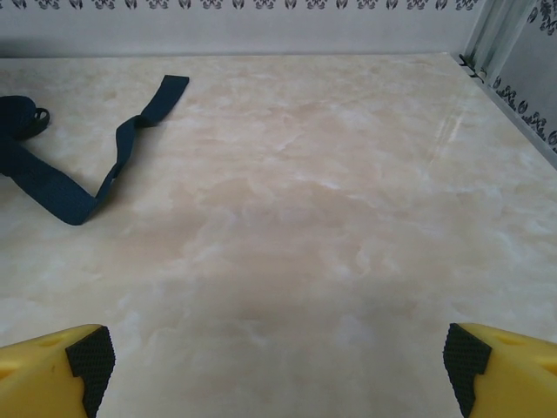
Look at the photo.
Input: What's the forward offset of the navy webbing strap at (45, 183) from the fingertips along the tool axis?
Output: Estimated 14.4 cm.
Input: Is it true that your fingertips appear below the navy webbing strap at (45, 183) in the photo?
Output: Yes.
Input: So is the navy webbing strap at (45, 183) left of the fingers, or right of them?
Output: Left, judging by the image.
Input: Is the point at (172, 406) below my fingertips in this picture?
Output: Yes.
